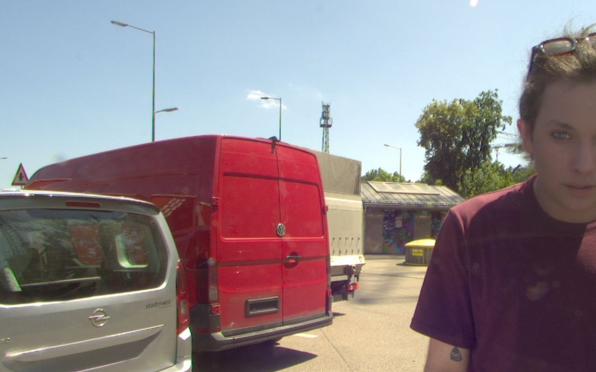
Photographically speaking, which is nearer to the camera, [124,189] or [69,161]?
[124,189]

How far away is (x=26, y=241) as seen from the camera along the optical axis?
139 inches

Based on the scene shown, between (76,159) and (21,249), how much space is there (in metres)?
4.04

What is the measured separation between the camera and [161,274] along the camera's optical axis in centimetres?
396

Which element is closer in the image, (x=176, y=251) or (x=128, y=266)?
(x=176, y=251)

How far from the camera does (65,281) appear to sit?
10.6ft

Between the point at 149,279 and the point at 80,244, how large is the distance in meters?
0.54

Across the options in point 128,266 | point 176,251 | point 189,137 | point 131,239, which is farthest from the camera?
point 189,137

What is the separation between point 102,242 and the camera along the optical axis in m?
4.07

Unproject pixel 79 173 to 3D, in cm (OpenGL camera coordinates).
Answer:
(-298, 14, -705)

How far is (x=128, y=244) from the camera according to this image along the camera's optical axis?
382cm

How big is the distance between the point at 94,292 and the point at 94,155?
381cm

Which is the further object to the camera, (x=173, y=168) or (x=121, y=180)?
(x=121, y=180)

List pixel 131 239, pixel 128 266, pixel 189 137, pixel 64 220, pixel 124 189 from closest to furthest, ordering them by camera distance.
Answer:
pixel 64 220 → pixel 131 239 → pixel 128 266 → pixel 189 137 → pixel 124 189

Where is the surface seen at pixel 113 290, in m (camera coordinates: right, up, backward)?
(-1.29, -0.69, -3.49)

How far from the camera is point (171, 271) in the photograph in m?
4.00

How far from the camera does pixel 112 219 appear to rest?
12.3ft

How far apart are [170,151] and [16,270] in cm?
246

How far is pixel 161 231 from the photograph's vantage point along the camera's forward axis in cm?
404

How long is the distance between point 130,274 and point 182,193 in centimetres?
152

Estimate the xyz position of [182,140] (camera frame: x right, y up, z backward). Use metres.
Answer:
(-1.29, 0.45, -5.54)

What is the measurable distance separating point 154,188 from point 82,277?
2.40 m

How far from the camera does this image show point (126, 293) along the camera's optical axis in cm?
363
